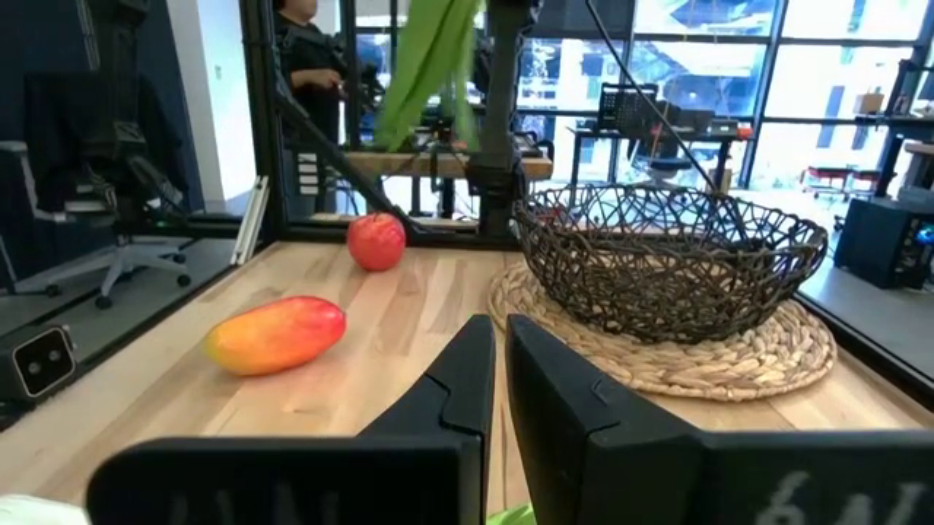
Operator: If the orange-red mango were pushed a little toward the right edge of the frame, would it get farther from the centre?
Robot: no
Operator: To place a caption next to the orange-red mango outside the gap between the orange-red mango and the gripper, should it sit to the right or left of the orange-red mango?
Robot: left
